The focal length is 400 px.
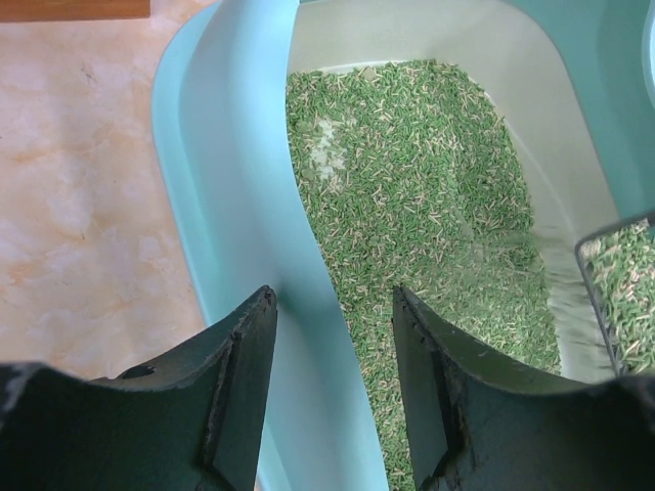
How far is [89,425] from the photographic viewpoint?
0.141 ft

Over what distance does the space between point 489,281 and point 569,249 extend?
0.308 feet

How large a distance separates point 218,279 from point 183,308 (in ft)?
0.267

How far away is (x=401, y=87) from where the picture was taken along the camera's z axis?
1.156 ft

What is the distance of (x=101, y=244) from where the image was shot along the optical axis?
10.26 inches

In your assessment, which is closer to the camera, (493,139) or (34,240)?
(34,240)

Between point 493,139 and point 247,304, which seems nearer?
point 247,304

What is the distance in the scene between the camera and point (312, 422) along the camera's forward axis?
15.9 cm

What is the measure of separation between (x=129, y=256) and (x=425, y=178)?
9.44 inches

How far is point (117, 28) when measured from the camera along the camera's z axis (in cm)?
27.8

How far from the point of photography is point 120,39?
27.8cm

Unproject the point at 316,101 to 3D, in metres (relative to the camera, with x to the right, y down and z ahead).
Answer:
(-0.013, -0.118, 0.326)

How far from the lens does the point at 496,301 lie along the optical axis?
36.4 cm

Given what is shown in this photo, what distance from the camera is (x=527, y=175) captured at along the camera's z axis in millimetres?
385

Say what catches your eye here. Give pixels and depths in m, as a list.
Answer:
- litter (430, 205): 0.341 m

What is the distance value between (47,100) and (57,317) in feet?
0.461

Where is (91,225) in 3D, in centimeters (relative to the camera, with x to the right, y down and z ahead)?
(-15.8, -1.3, 26.0)

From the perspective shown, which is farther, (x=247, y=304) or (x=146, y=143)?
(x=146, y=143)
